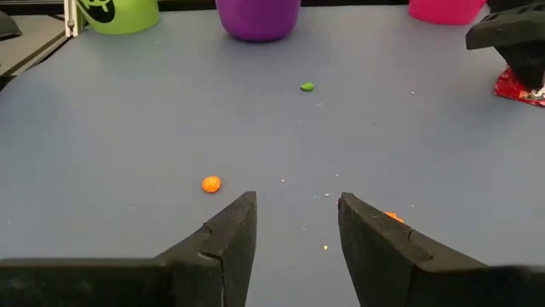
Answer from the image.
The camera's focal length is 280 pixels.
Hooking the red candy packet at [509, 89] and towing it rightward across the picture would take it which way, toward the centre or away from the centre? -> away from the centre
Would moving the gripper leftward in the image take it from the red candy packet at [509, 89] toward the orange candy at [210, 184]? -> yes
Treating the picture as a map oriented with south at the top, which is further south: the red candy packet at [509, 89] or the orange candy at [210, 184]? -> the red candy packet
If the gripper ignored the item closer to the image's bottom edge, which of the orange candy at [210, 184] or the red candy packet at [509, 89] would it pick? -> the red candy packet
